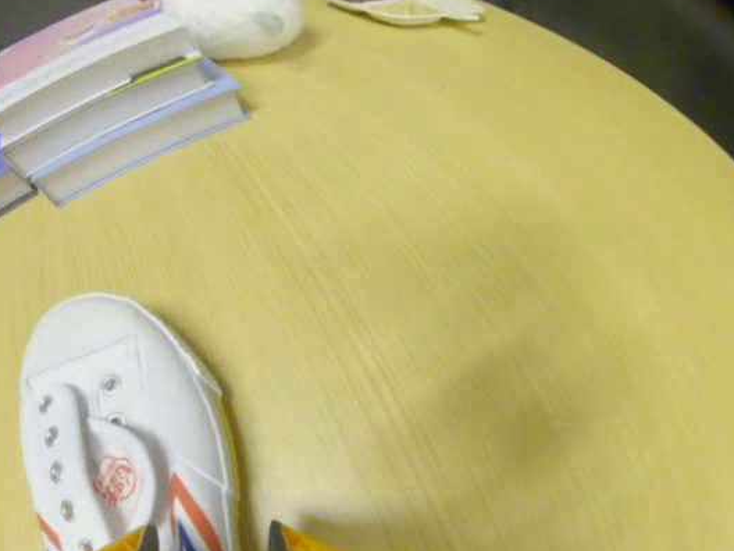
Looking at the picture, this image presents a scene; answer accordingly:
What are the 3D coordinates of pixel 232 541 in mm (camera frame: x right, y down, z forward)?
(-41, 105, 127)

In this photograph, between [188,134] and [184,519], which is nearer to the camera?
[184,519]

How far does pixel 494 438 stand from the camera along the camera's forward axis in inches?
7.46

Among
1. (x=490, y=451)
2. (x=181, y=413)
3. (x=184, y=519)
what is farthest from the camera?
(x=490, y=451)

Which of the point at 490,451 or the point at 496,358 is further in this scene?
the point at 496,358

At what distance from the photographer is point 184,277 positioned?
238mm

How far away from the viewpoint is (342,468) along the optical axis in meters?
0.181

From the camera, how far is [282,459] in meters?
0.182

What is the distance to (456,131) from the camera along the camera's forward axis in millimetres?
309

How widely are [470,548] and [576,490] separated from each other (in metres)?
0.059

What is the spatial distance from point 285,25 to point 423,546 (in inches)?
17.03

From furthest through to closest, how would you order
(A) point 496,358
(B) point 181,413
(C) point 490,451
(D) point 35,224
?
(D) point 35,224
(A) point 496,358
(C) point 490,451
(B) point 181,413

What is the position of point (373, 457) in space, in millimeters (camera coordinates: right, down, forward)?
(6, 88, 184)

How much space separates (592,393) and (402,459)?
10.5 centimetres

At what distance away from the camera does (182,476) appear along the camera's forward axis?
0.135 m

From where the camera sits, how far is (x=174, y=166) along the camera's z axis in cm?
29.6

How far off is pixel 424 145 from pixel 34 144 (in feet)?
0.883

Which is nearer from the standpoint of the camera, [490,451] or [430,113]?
[490,451]

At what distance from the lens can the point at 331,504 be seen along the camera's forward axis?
0.171m

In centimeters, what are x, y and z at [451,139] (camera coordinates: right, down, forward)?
(6.4, -10.7, 30.3)

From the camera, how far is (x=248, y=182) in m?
0.280

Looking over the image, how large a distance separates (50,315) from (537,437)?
0.788 feet

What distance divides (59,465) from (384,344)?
156 millimetres
